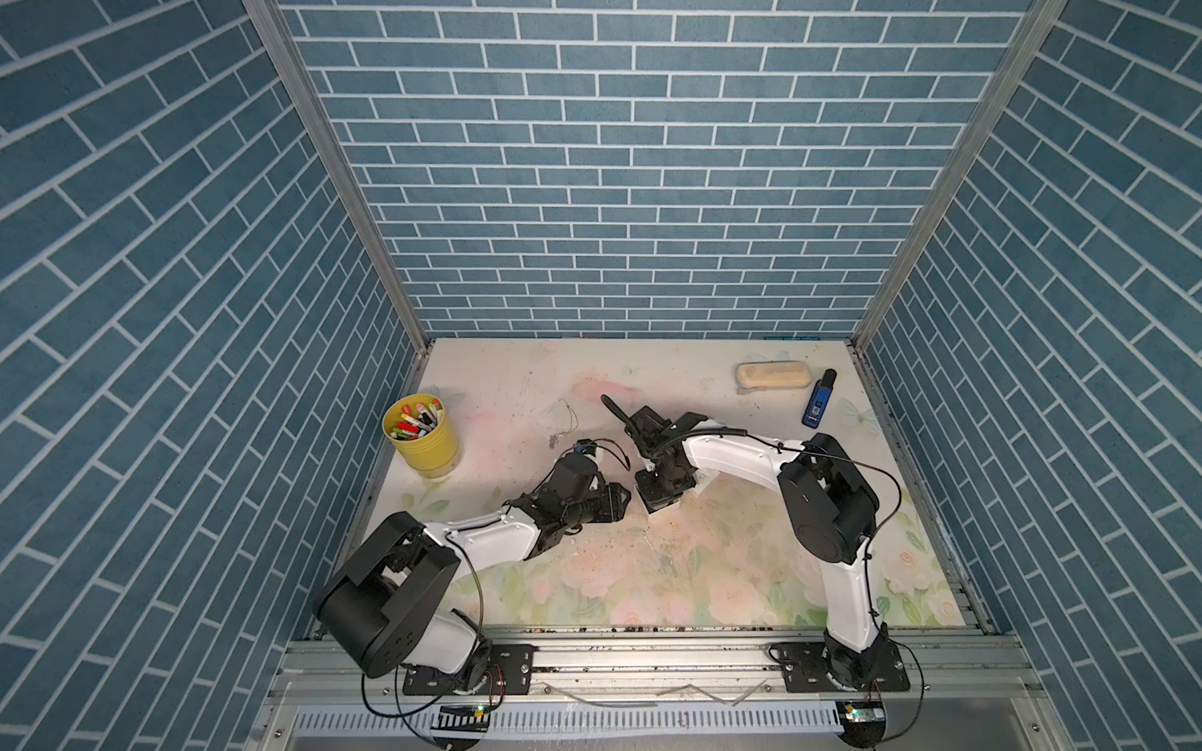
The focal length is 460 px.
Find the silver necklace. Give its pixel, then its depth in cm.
(553, 440), 103.6 cm
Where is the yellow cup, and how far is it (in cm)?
(436, 453), 89.5 cm
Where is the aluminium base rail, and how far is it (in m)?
(561, 674), 0.760 m
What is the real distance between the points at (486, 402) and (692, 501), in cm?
53.4
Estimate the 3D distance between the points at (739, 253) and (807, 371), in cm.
33.2
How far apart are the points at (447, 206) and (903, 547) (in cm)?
115.5
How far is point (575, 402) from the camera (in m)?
1.11
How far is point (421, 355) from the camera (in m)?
1.26
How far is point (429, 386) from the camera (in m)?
1.14
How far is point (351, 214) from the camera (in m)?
0.95
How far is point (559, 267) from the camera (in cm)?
109.7
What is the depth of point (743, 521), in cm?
92.5
